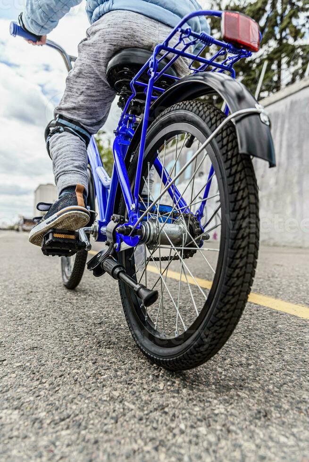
Question: Work out how far the handlebar grip at (21, 32) is from the sneaker at (61, 215). (in centimetres) No need to be exact.
Answer: 62

Question: How far away does the handlebar grip sit from the point where this was shot? (in centimetres) No need to be exact.
Answer: 134

Question: Where along the depth axis is the sneaker, counting from the camera? (in centimetres) No need to be exact.
Answer: 107

Question: is the camera less than 78 cm away from the point at (128, 25)
Answer: no

Question: For this image, determine the depth of the point at (109, 387). (in centimetres) No need to be exact.
Answer: 81

Question: distance camera the point at (137, 25)
(in centimetres) No need to be exact.
Answer: 103

